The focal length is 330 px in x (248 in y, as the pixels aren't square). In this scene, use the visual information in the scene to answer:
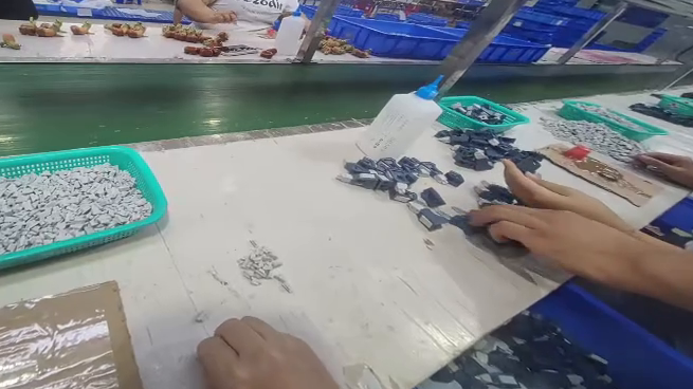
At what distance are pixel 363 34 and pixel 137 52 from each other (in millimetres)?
998

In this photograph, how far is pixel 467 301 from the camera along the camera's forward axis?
1.585 feet

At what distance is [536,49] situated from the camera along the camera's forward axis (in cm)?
226.3

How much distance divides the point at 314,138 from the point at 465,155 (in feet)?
0.992

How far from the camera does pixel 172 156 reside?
17.49 inches

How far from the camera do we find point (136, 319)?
28.4 cm

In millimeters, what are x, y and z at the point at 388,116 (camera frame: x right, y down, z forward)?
(72, -169, 591)

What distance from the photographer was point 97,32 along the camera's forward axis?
71.3 centimetres

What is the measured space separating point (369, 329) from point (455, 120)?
0.668 meters

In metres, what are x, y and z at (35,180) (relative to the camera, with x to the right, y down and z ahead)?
(-0.334, -0.005, 0.289)

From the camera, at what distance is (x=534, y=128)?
3.705 feet

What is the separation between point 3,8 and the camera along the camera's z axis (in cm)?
58.7

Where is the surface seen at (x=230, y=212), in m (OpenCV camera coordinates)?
(-0.140, 0.035, 0.421)

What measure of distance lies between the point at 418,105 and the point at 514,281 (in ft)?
1.062

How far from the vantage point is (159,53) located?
28.68 inches

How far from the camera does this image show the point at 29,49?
0.518 meters
